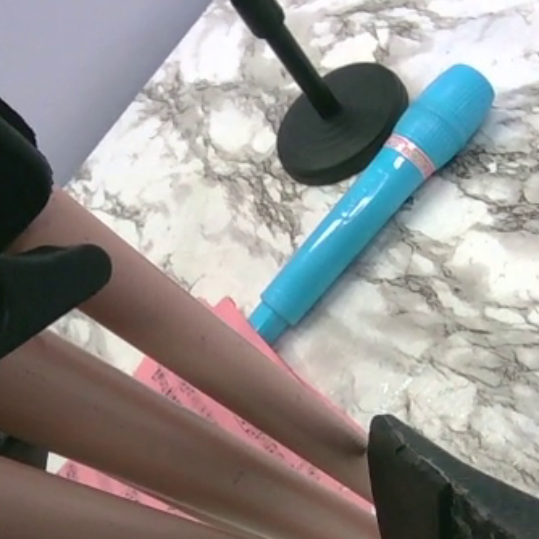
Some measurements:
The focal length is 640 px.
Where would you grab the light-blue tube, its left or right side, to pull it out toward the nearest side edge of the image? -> right
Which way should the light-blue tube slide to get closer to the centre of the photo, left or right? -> left
